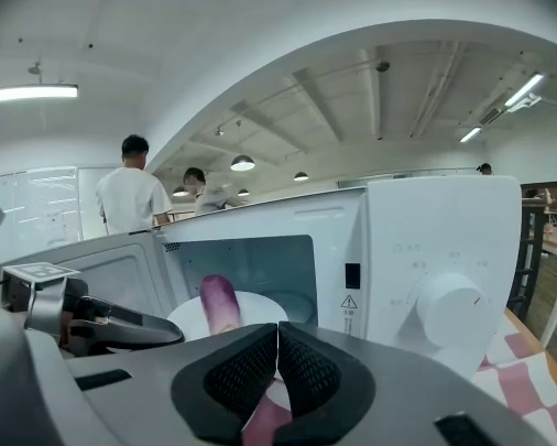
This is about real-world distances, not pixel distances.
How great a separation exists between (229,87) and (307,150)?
4947 millimetres

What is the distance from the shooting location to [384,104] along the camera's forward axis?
10.379 feet

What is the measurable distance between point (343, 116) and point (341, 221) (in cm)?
513.5

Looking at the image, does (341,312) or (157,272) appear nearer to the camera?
(341,312)

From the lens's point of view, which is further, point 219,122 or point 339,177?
point 339,177

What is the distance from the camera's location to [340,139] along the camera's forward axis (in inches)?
206.46

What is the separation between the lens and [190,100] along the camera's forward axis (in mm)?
1612

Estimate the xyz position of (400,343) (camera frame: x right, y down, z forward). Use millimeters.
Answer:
(79, 76, 76)

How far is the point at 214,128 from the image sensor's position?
11.680 feet

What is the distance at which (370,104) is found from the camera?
3365 mm

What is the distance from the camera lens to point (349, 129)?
15.051 feet

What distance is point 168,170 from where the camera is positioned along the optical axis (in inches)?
188.06

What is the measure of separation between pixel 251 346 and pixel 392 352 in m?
0.071

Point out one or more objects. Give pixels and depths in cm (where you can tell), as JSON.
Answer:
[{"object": "microwave", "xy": [435, 258], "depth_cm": 6.7}, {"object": "eggplant", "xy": [219, 298], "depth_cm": 18.9}, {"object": "dial panel", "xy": [447, 303]}]

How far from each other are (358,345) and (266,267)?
0.415 metres

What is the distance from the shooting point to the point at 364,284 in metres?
0.104

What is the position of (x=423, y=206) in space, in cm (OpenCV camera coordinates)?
(7.4, -1.0, 7.0)

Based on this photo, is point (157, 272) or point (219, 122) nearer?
point (157, 272)
